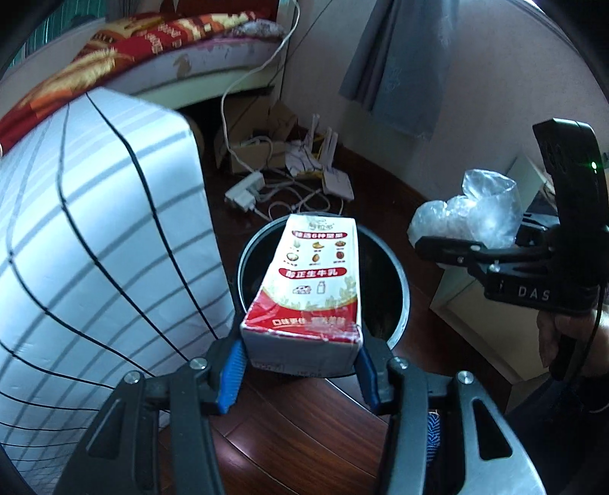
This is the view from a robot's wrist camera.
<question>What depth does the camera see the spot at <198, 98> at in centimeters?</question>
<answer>Roughly 58.5 cm.</answer>
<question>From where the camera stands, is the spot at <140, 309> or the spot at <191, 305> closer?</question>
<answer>The nearer one is the spot at <140, 309>.</answer>
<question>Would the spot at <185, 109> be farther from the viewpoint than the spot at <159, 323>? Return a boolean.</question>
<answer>true</answer>
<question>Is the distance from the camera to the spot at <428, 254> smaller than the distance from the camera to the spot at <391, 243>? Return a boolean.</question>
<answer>true</answer>
